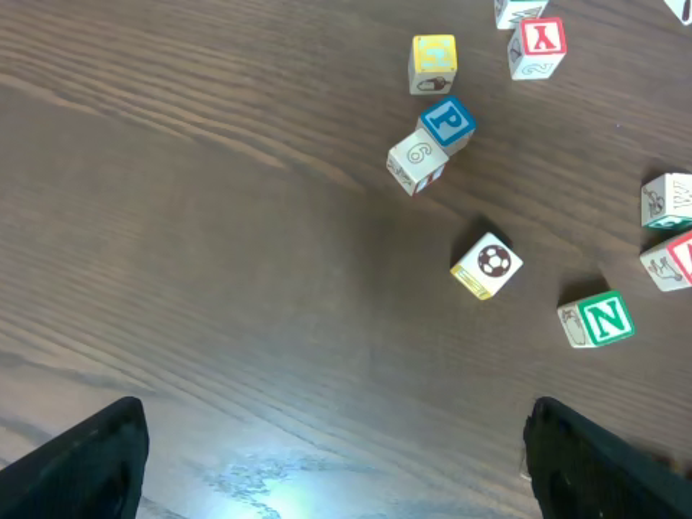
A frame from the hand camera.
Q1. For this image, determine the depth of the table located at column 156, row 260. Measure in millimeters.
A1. Around 340 mm.

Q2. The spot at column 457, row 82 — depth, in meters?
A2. Around 0.368 m.

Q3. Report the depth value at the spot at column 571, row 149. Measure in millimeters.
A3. Around 355 mm.

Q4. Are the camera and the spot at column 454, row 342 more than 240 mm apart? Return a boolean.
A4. True

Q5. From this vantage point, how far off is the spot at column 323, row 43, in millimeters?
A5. Around 376 mm.

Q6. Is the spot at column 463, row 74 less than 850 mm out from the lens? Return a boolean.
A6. True

